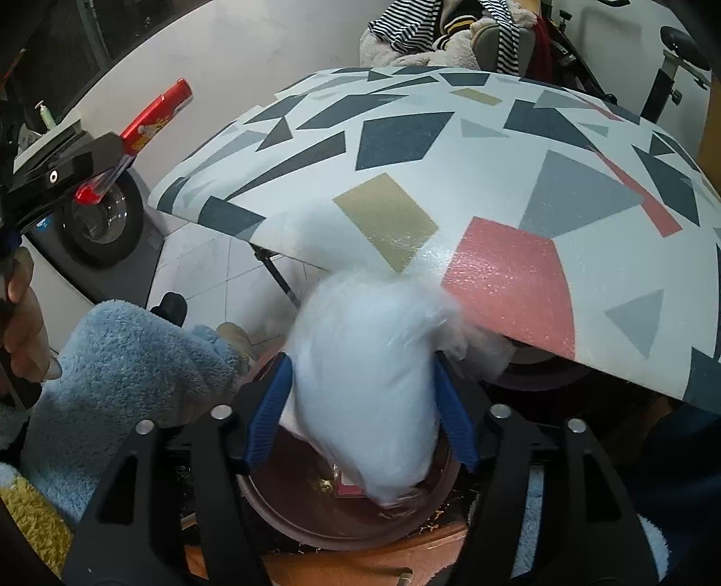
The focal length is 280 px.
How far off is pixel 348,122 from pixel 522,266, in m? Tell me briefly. The distance of pixel 522,266 from pixel 348,122 is about 0.277 m.
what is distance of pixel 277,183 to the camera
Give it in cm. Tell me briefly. From where the picture was taken, pixel 277,183 is about 24.6 cm away.
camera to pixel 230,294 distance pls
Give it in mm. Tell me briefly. In this image, the depth of pixel 230,294 is roughly 873 mm.
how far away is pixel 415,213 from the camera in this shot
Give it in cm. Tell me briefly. Along the camera's viewing axis, pixel 415,213 is 17.7 cm out.
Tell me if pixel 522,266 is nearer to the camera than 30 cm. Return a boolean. True
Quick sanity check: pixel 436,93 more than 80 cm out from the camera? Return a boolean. False
